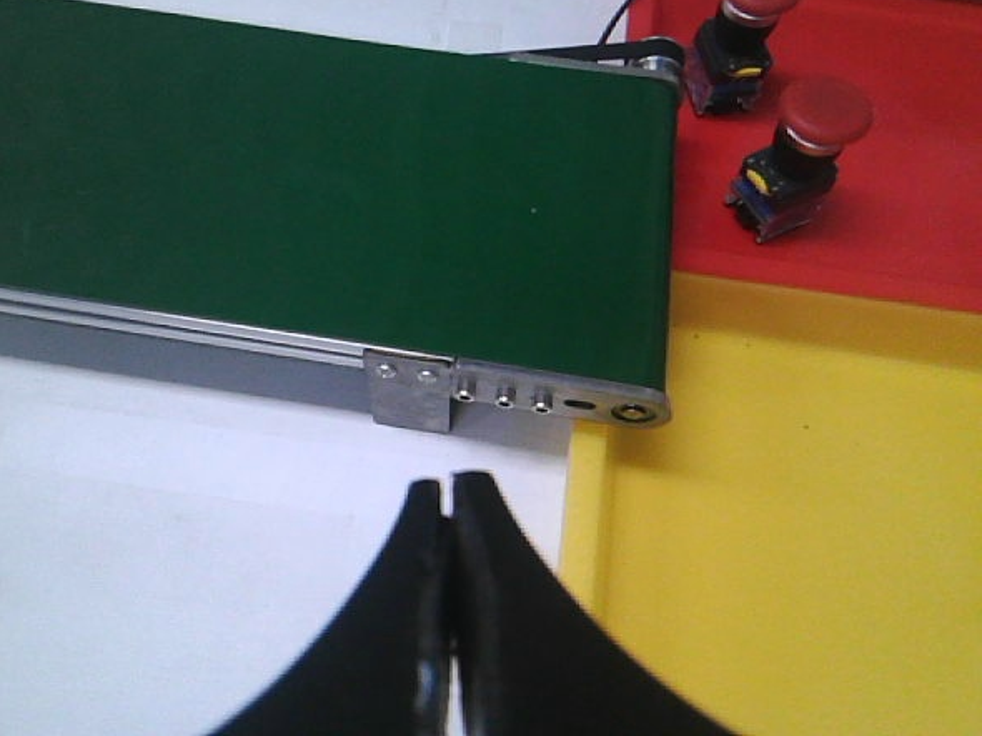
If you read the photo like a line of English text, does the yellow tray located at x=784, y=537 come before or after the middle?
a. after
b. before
a
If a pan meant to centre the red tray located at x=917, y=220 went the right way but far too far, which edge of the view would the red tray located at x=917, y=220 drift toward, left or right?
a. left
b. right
a
